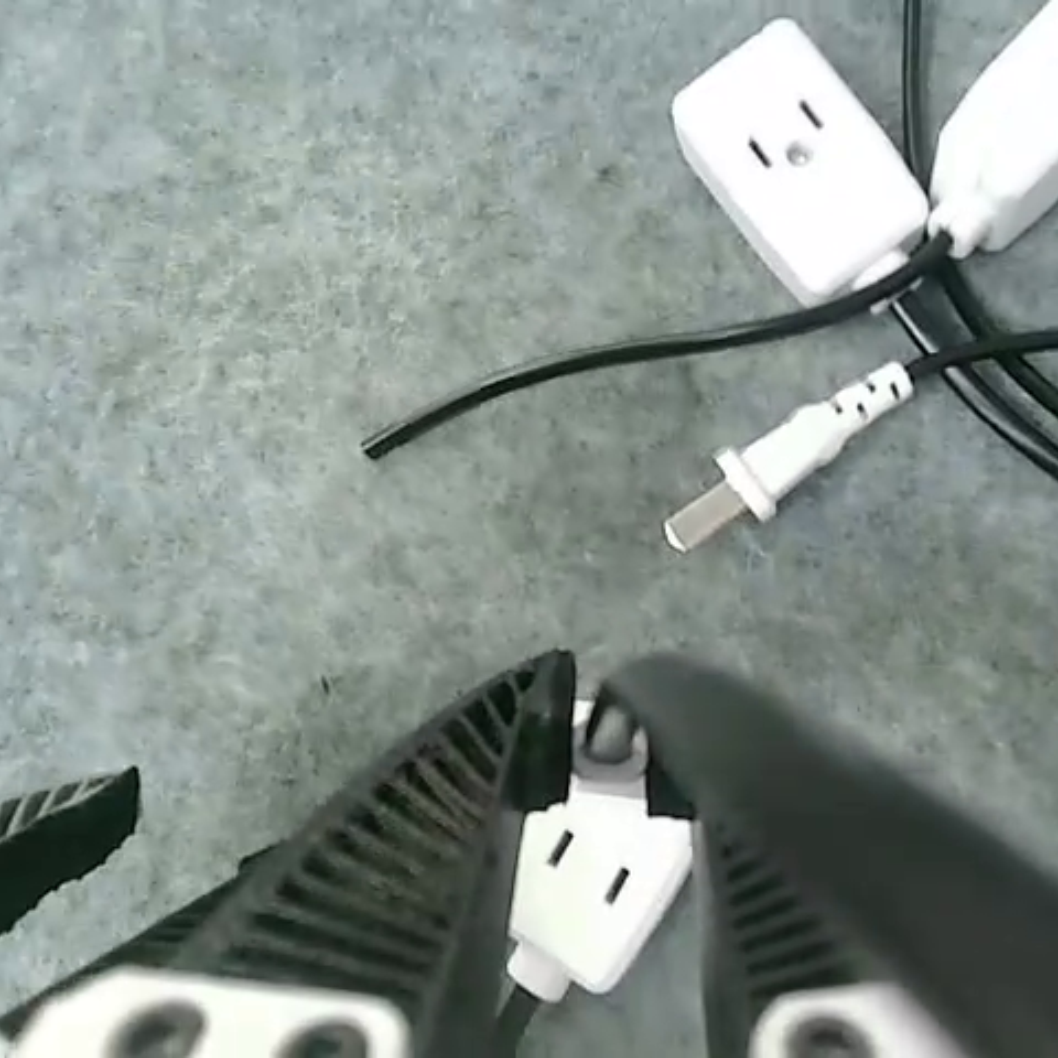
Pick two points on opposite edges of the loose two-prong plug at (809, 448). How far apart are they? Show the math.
Actual span ≈ 5.8 cm
Opposite edges: (664, 530), (914, 390)
Span in pixels = √((914 − 664)² + (530 − 390)²) = 287 px
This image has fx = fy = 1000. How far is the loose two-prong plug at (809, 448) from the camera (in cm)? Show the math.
Distance from the camera = focal length × actual span / span in pixels = 1000 × 5.8 / 287 = 20.2 cm
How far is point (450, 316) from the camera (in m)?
0.248
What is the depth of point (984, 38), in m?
0.221
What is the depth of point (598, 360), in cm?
22.9
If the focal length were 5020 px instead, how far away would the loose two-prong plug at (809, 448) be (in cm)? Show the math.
Distance from the camera = focal length × actual span / span in pixels = 5020 × 5.8 / 287 = 101.4 cm
